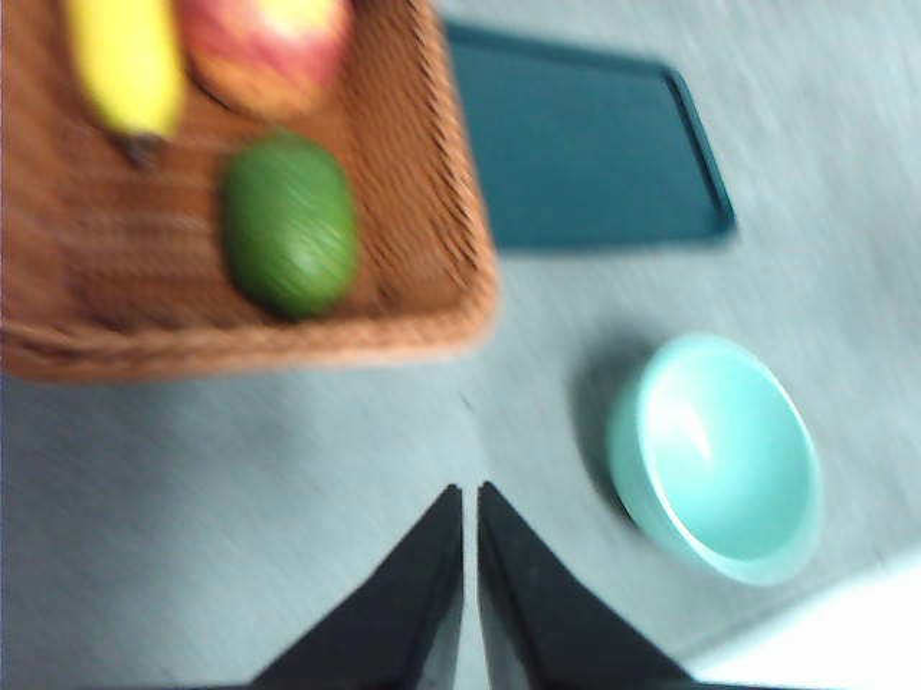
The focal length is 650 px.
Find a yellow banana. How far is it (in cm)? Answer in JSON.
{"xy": [127, 65], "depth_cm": 25.6}
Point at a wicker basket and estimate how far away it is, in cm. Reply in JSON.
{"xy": [433, 275], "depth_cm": 30.2}
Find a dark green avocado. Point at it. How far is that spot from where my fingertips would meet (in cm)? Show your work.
Where the fingertips would meet: pixel (476, 502), depth ≈ 12.3 cm
Dark green avocado: pixel (289, 222), depth ≈ 25.5 cm
Forward = object depth − fingertip depth = 25.5 − 12.3 = 13.2 cm
Right of the fingertips ≈ -7.2 cm
Down from the fingertips ≈ -7.8 cm
Straight-line distance = √(forward² + right² + down²) = √(13.2² + (-7.2)² + (-7.8)²) = 16.9 cm
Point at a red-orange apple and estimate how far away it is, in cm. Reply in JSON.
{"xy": [269, 49], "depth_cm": 27.5}
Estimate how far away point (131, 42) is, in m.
0.26
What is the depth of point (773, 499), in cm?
35.7
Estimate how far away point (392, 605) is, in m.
0.08
